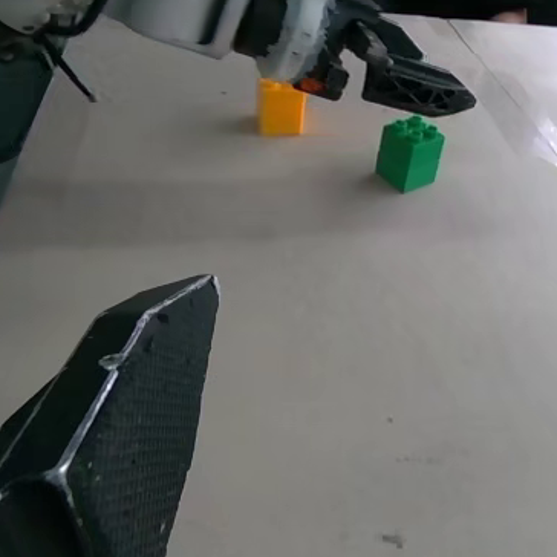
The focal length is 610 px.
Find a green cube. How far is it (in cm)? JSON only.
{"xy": [410, 153], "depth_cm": 39.1}
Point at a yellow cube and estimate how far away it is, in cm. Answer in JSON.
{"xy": [282, 106], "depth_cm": 43.7}
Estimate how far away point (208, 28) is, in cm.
30.1
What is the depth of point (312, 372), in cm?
28.2
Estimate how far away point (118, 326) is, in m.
0.074
